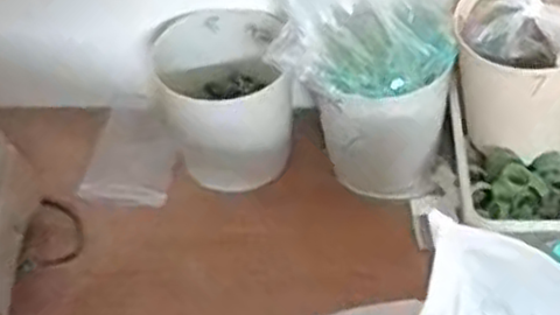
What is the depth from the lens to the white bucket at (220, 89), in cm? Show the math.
Opposite edges: (220, 9), (221, 192)
Physical size parallel to the image plane ~ 15.7 cm
Apparent size = sqrt((221 - 220)**2 + (192 - 9)**2) = 183 px
Focal length ~ 840 px
Depth = focal length * physical size / apparent size = 840 * 15.7 / 183 = 72.1 cm
